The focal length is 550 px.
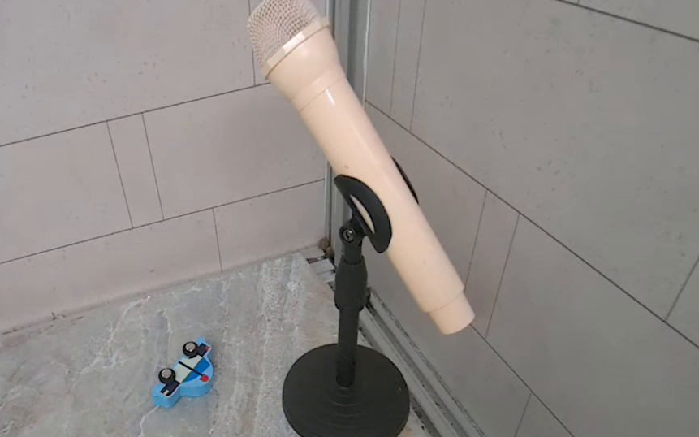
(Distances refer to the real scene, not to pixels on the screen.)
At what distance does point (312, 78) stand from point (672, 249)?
0.643ft

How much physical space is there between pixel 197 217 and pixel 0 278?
9.37 inches

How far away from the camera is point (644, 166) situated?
1.013 ft

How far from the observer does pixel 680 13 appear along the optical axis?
283mm

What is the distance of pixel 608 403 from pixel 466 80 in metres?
0.214

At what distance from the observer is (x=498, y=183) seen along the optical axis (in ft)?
1.350

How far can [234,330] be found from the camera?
569 millimetres

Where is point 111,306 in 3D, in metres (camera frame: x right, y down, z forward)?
(-0.277, 0.095, 0.587)

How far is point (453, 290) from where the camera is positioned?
373 mm

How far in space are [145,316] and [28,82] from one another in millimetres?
256

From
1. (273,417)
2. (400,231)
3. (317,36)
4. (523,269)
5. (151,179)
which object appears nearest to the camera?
(317,36)

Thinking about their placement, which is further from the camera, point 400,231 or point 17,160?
point 17,160

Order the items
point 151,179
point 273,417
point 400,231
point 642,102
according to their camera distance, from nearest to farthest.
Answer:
1. point 642,102
2. point 400,231
3. point 273,417
4. point 151,179

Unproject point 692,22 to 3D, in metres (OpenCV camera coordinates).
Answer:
(0.135, -0.072, 0.278)

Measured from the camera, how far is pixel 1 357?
0.513 meters

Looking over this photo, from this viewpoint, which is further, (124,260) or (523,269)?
(124,260)

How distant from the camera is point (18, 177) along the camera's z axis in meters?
0.516

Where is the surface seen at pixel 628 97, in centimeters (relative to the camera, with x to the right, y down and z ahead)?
(12.7, -5.0, 31.0)

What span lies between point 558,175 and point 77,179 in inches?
17.74

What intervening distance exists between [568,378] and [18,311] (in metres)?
0.562

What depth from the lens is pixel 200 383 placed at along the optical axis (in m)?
0.490

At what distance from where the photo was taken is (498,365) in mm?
441

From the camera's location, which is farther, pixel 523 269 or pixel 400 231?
pixel 523 269
